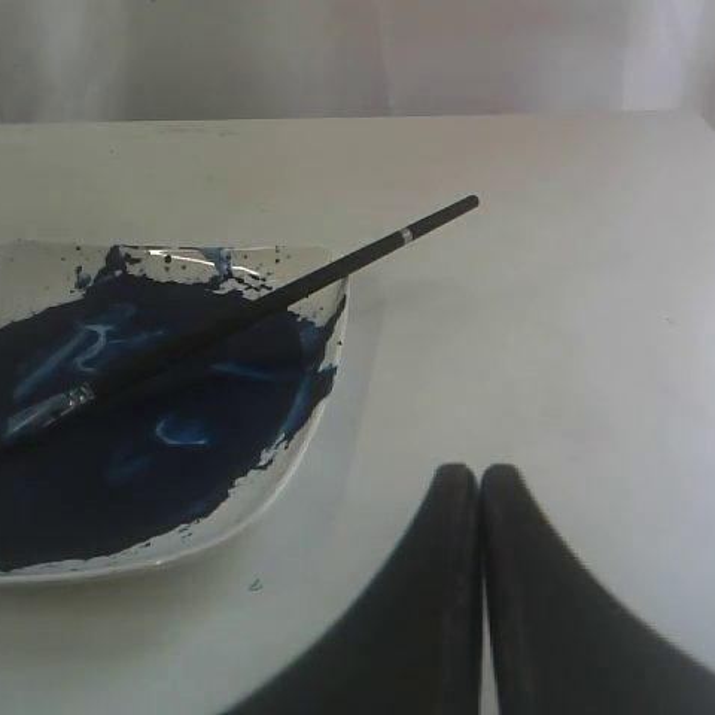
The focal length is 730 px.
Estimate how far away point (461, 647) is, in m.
0.072
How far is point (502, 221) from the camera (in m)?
0.535
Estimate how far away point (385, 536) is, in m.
0.308
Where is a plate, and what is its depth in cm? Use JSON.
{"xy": [149, 480], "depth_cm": 32.6}
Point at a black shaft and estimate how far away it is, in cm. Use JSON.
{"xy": [176, 349], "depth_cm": 37.5}
